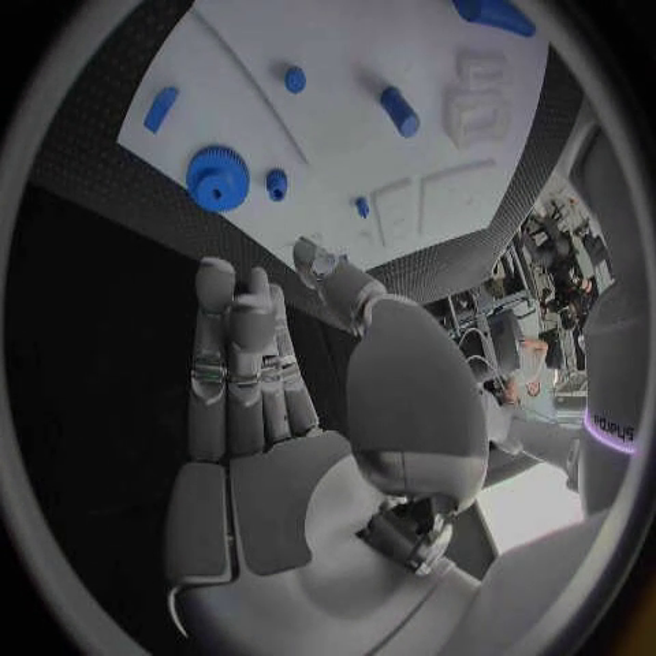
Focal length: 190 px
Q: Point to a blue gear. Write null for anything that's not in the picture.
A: (215, 175)
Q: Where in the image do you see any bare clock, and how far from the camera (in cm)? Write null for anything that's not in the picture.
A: null
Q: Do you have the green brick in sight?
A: No.
